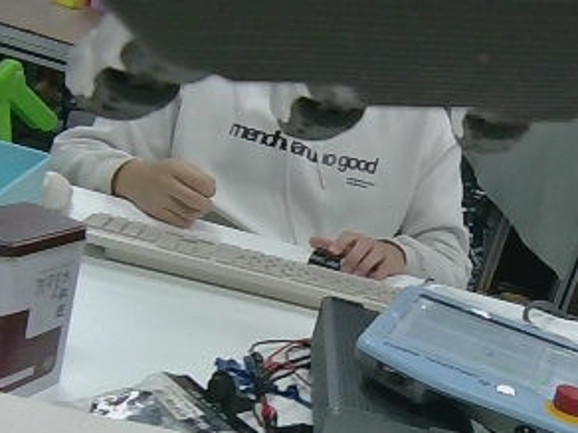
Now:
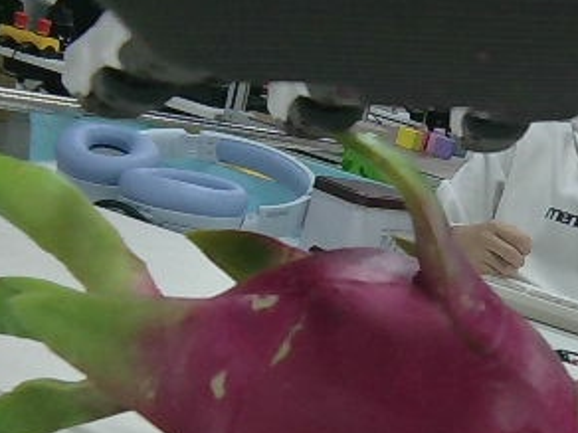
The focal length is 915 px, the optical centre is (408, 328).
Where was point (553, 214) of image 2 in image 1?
[238, 131]
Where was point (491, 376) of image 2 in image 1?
out of view
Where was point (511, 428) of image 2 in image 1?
out of view
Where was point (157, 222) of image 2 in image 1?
out of view
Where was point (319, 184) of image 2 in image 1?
out of view
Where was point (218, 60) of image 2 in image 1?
on the gripper
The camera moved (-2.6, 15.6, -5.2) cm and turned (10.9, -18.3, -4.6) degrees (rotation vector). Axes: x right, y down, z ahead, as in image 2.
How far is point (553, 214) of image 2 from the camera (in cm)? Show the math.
Match in image 1: (238, 131)
Lens distortion: small
With the camera's turn undone = (238, 131) rotated by (-10.9, 18.3, 4.6) degrees = (543, 309)
Parallax in y = 309 − 214 = 95 px
Pixels from centre = 309 − 328 = -19 px
Depth = (focal length × move down − pixels from centre × move ahead) ÷ parallax = (915 × 15.6 − (-19) × (-5.2)) ÷ 95 = (14274 − 98.8) ÷ 95 = 14175.2 ÷ 95 = 149.2 cm
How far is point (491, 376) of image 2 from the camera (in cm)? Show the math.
Match in image 1: out of view, so can't triangulate
Estimated depth ≈ 21.7 cm
